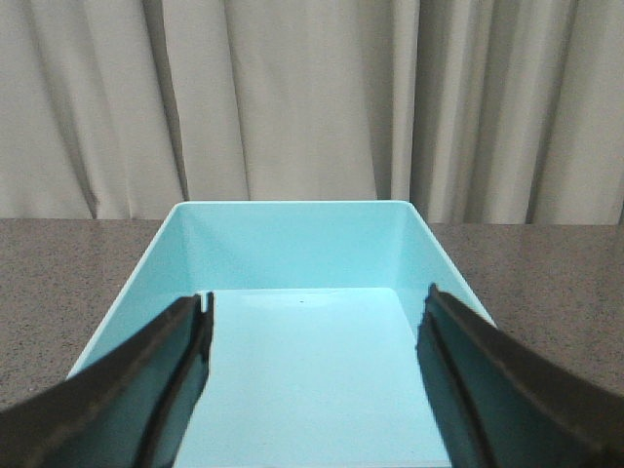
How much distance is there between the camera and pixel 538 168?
69.9cm

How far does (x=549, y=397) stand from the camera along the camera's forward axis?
0.228 feet

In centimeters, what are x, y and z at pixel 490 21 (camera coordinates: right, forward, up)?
(23.2, 62.7, 24.8)

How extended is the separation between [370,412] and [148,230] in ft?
1.403

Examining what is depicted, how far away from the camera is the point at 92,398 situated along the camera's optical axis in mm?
70

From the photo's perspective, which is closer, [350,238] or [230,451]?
[230,451]

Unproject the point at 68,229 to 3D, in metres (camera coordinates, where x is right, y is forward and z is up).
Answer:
(-0.339, 0.669, -0.024)

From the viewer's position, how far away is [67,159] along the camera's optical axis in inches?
26.02

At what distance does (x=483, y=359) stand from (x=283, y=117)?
0.589 m

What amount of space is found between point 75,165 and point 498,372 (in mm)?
700

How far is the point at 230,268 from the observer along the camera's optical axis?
0.506 m

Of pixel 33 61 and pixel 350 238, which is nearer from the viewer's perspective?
pixel 350 238

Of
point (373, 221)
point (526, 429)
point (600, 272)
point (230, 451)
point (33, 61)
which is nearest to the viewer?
point (526, 429)

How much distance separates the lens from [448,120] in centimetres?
65.9

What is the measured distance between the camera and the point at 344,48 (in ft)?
1.983

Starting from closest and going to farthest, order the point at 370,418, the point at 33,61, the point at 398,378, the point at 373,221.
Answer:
the point at 370,418, the point at 398,378, the point at 373,221, the point at 33,61

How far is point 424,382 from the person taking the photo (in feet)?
0.368

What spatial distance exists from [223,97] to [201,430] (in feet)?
1.340

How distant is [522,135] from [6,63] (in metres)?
0.675

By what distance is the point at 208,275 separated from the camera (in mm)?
508

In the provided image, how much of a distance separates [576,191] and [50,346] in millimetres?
684

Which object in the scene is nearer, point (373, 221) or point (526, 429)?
point (526, 429)

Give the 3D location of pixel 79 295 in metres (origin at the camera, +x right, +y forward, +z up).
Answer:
(-0.248, 0.512, -0.089)
